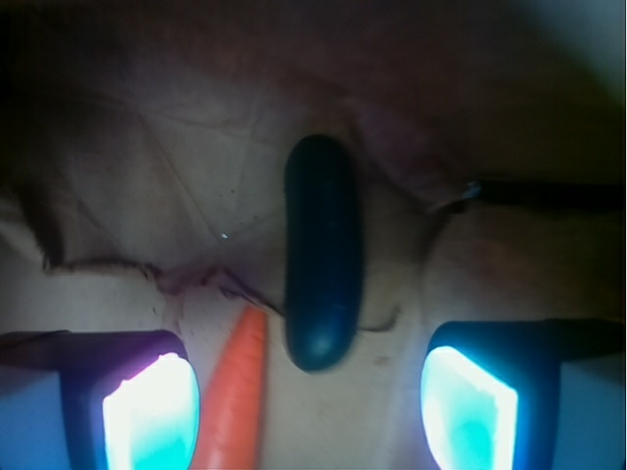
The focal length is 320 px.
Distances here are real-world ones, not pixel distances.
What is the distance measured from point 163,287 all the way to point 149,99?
0.193ft

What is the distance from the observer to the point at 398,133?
0.097 metres

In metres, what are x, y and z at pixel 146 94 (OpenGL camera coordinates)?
(-0.044, 0.042, -0.091)

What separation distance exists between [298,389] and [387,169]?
8.6 cm

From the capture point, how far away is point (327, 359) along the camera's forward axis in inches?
3.45

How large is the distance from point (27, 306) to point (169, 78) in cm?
8.5

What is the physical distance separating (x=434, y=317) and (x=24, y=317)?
142 mm

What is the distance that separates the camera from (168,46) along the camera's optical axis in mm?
83

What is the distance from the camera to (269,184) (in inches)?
4.26

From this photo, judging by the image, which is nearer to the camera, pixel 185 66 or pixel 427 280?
pixel 185 66

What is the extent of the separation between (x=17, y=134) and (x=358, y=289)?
109 millimetres

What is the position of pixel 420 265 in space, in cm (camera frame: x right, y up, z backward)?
(4.5, -1.0, -11.8)

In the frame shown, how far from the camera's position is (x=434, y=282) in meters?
0.116

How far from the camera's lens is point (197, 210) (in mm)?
105

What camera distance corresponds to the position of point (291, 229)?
0.320 ft

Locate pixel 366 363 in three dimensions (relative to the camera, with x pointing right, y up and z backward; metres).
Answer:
(0.027, -0.048, -0.124)

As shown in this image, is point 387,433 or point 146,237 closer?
point 146,237

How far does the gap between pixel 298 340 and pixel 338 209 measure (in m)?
0.038

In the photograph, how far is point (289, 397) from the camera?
0.120 metres

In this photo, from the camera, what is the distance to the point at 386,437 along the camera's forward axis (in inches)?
4.99
